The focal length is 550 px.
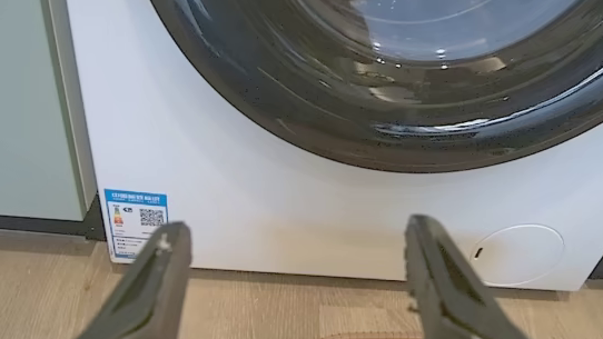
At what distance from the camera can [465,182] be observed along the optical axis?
22.88 inches

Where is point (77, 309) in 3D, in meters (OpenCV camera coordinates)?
(-0.266, 0.166, 0.654)

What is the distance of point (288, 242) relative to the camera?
648mm

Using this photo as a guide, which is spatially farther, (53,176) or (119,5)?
(53,176)

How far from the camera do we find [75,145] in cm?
56.7

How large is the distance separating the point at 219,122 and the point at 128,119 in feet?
0.29

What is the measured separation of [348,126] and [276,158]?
9.9cm

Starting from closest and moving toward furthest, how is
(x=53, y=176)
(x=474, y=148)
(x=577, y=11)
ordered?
(x=577, y=11) < (x=474, y=148) < (x=53, y=176)

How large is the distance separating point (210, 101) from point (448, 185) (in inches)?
10.42

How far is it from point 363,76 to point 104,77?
23.7cm

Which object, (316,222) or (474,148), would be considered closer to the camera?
(474,148)

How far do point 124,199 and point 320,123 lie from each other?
0.25 m

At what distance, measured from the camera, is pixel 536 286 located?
2.302ft

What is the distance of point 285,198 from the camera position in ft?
1.97

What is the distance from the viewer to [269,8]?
460mm

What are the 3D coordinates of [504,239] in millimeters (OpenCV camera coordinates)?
(239, 82, 640)

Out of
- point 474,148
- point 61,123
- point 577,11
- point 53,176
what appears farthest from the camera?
point 53,176

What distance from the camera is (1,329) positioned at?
0.62 metres

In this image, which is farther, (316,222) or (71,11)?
(316,222)

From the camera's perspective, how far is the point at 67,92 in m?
0.53

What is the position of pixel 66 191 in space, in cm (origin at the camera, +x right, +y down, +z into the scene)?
(-26.1, 2.4, 61.2)

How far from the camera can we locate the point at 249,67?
1.540 feet

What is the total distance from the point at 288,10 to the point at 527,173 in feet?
1.00
